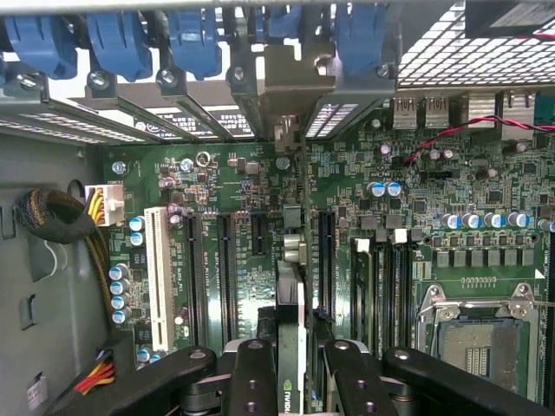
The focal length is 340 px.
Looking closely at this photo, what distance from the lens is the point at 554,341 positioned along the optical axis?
0.707 feet

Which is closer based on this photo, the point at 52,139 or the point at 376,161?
the point at 52,139

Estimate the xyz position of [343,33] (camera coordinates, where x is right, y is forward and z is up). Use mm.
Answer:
(17, 84, 44)

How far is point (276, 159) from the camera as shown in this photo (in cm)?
20.8

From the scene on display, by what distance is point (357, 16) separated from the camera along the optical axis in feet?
0.266

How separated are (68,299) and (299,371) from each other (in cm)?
13.5

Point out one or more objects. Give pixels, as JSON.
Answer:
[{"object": "thin dark-green gpu card", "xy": [292, 299]}]

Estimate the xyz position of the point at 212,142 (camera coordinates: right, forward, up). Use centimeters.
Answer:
(-3.9, 20.6, 4.2)

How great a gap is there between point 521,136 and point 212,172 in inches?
6.72

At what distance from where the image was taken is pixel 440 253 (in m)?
0.208

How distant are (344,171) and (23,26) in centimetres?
16.3

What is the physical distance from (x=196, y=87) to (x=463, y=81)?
13.1cm

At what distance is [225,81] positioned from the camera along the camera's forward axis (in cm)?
9.9

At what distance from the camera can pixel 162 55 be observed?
9.5 cm

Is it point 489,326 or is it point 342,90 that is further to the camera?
point 489,326

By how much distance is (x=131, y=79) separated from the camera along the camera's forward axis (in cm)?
9.3

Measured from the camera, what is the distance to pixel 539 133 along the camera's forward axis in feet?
0.673

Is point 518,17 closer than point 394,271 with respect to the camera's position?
Yes
